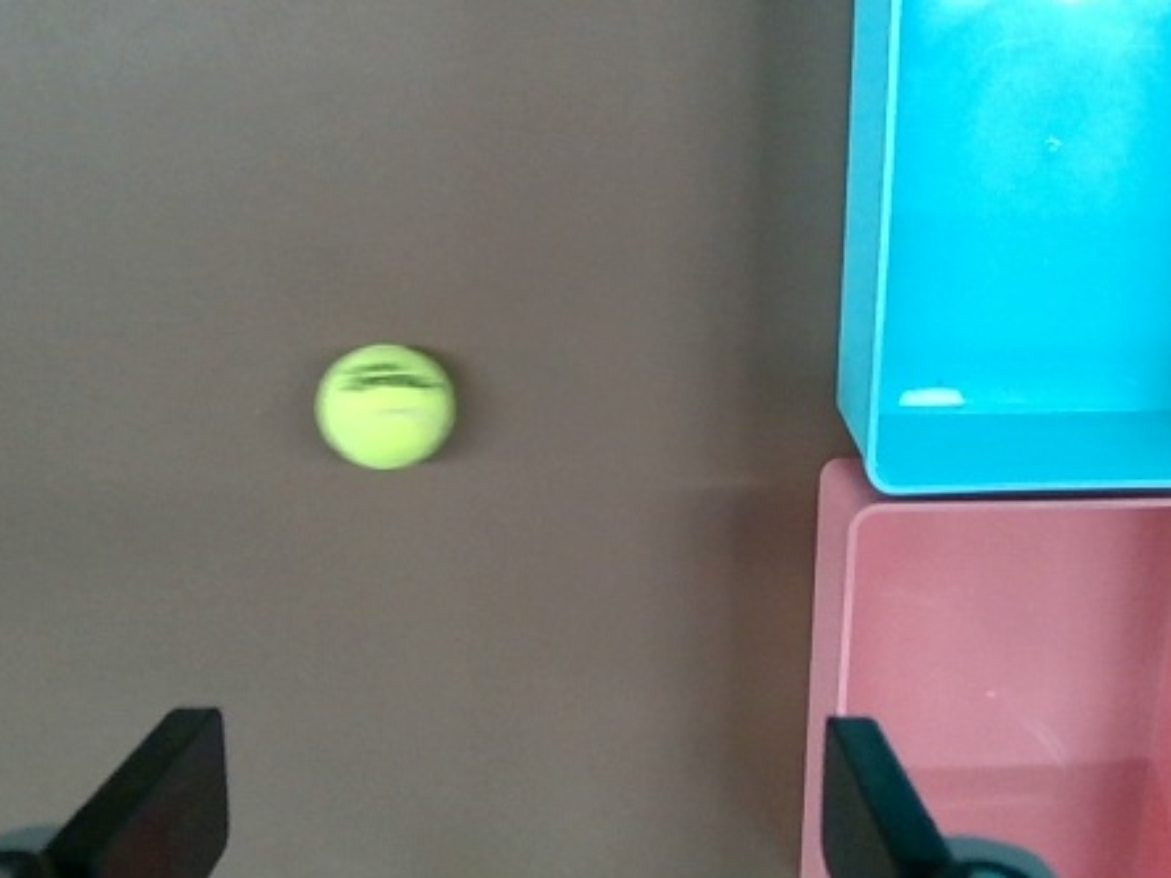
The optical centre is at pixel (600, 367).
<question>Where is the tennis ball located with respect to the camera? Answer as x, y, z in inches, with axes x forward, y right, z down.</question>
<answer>(21.1, -4.5, 0.8)</answer>
